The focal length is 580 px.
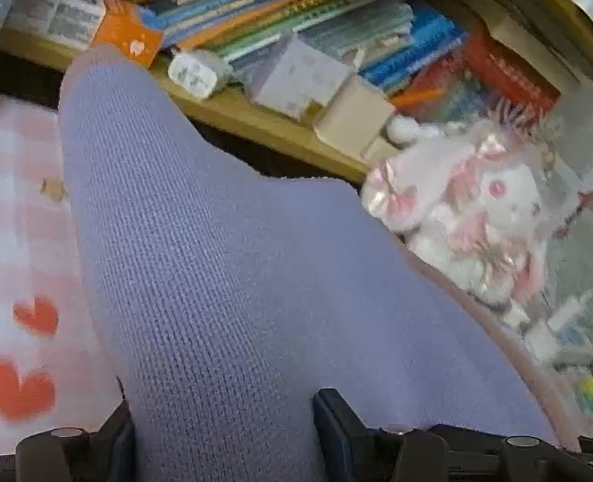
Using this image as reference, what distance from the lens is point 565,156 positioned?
2.523 feet

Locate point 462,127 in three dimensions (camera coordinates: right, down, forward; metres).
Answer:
(0.188, -0.128, 0.629)

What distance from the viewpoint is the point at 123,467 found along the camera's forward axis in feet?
0.34

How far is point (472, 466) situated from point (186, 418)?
6.0 cm

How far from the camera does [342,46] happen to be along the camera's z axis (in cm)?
57.1

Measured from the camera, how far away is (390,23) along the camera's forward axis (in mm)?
577

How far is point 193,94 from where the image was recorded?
0.49 meters

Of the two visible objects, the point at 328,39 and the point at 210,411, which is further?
the point at 328,39

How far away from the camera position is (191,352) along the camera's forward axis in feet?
0.41

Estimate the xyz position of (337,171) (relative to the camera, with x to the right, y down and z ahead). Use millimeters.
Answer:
(42, -71, 589)

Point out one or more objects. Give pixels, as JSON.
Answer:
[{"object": "lilac knit garment", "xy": [235, 289]}]

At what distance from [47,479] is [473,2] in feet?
2.28

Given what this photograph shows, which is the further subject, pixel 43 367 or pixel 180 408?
pixel 43 367

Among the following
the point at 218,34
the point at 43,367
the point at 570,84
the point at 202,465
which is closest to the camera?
the point at 202,465

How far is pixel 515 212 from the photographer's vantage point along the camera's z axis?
1.888ft

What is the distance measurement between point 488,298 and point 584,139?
32.2cm

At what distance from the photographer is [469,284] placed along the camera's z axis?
0.59m

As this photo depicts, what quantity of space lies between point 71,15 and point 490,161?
0.41 metres
